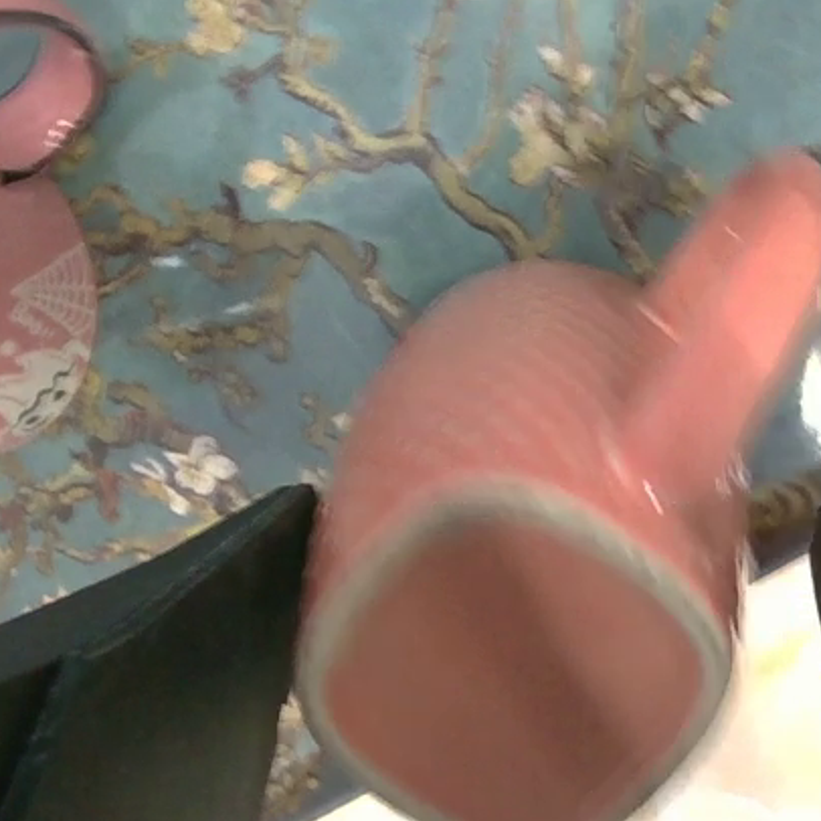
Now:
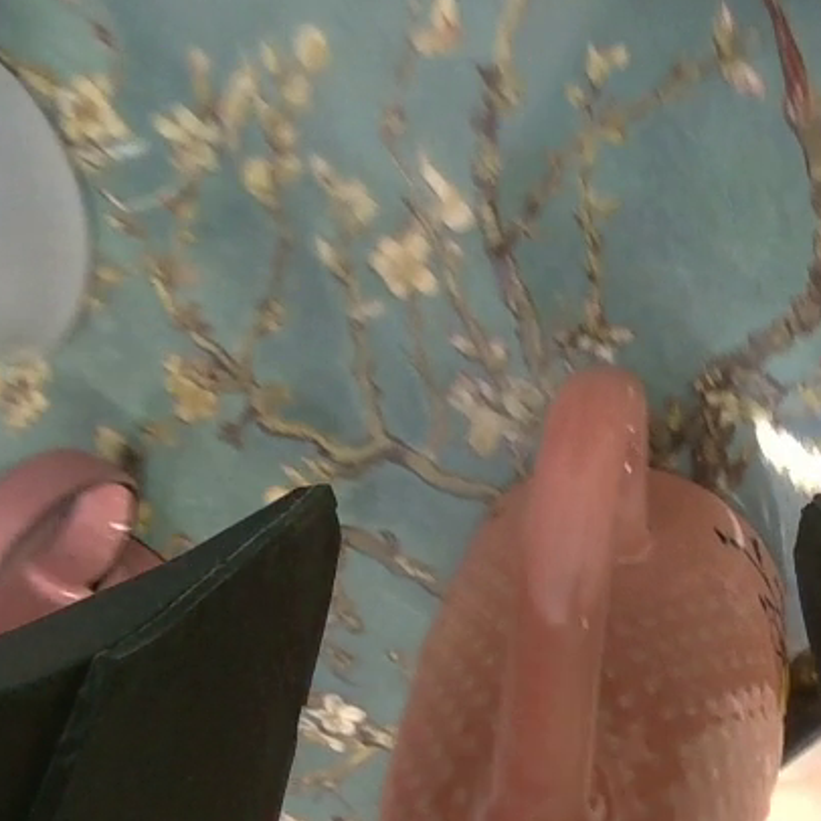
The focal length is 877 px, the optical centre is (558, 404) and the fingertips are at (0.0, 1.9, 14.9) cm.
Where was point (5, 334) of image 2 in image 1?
out of view
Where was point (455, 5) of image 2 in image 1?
out of view
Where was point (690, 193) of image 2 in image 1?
out of view
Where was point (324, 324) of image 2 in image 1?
out of view
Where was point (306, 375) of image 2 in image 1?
[363, 39]
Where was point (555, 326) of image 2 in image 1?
[654, 68]
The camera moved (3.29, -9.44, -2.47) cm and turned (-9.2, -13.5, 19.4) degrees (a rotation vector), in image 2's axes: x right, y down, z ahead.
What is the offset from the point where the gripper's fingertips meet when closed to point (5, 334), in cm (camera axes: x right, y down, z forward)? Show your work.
In image 1: out of view, so can't triangulate
Depth by eye ~ 21.2 cm
Right of the camera = (x - centre x) * depth / focal length = (5 - 558) * 21.2 / 877 = -13.4 cm
Down from the camera = (y - centre y) * depth / focal length = (334 - 404) * 21.2 / 877 = -1.7 cm
Offset = (right, down, depth) - fingertips = (-13.4, -1.7, 21.2) - (0.0, 1.9, 14.9) = (-13.4, -3.6, 6.3) cm
If I closed now, would that point be between the fingertips? no
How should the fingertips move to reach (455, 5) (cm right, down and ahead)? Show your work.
In image 1: out of view, so can't triangulate
Depth by eye ~ 17.2 cm
Right of the camera = (x - centre x) * depth / focal length = (455 - 558) * 17.2 / 877 = -2.0 cm
Down from the camera = (y - centre y) * depth / focal length = (5 - 404) * 17.2 / 877 = -7.8 cm
Offset = (right, down, depth) - fingertips = (-2.0, -7.8, 17.2) - (0.0, 1.9, 14.9) = (-2.0, -9.7, 2.3) cm
If I closed now, would that point be between the fingertips? no
